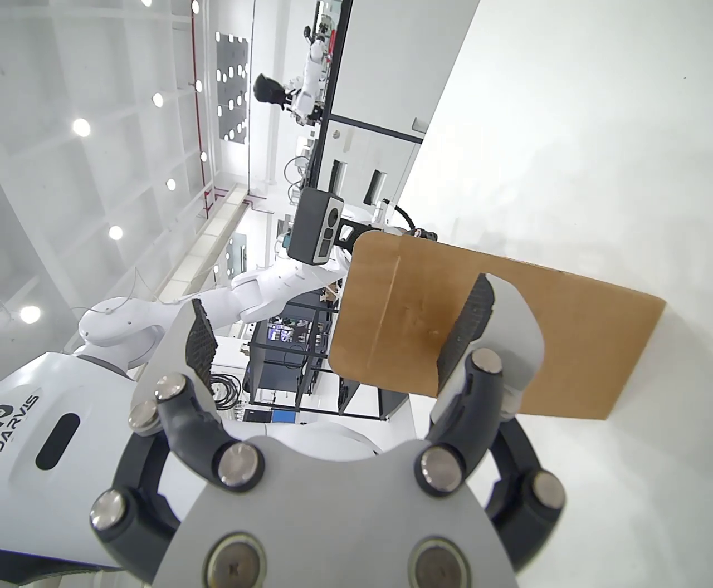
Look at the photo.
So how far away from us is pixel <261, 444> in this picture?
about 6.1 cm
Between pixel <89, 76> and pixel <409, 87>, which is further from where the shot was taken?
pixel <89, 76>
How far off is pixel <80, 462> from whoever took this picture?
about 30.0 cm
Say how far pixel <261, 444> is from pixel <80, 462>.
about 42.8 cm
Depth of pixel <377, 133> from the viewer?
about 75.6 cm
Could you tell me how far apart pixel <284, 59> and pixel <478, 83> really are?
about 630.2 cm
